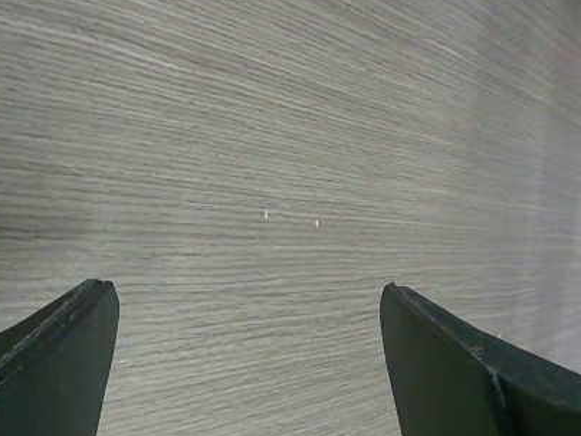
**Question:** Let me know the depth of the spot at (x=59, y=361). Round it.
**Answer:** 10 cm

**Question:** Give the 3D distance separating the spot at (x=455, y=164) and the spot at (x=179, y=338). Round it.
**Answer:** 22 cm

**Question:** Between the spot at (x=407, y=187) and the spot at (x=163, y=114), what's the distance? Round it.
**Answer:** 17 cm

